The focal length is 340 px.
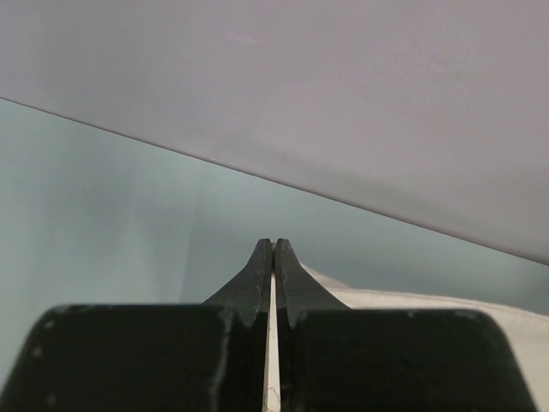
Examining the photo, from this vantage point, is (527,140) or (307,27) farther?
(527,140)

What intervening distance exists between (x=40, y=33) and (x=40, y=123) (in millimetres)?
52

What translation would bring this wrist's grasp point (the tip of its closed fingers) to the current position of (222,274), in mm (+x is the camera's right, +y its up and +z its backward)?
(-39, -31, -99)

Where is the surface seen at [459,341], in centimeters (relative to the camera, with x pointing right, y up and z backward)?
(1.8, -1.3, -3.2)

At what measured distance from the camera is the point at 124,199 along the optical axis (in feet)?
0.740

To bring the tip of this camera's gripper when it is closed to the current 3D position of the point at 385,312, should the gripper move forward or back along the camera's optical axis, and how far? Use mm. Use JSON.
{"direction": "back", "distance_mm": 115}

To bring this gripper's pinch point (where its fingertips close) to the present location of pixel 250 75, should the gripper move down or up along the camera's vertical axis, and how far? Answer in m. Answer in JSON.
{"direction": "up", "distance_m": 0.098}

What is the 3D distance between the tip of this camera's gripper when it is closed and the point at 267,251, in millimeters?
21

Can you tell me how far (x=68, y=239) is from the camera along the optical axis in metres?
0.205

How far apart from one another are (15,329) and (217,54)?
7.53 inches

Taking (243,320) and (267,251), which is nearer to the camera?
(243,320)

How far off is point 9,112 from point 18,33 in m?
0.046

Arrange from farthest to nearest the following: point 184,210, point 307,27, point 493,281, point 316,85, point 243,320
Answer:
point 493,281 → point 184,210 → point 316,85 → point 307,27 → point 243,320

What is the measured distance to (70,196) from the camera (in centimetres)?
21.0

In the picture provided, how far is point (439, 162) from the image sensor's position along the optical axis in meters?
0.262

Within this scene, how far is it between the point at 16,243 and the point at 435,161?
289 mm

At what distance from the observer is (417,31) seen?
0.163 meters

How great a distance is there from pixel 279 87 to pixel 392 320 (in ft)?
0.644

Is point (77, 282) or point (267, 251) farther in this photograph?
point (77, 282)

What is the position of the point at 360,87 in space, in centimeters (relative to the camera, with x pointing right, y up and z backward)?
(5.0, 7.3, -20.1)

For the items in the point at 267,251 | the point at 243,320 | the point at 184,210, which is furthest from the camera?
the point at 184,210

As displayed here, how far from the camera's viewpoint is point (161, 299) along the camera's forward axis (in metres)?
0.225

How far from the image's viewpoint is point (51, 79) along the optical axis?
8.28 inches

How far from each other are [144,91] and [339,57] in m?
0.129

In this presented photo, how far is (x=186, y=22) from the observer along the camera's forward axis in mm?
176

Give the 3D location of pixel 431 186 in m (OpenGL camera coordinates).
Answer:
(0.136, 0.019, -0.295)

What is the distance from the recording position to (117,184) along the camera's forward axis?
22.5cm
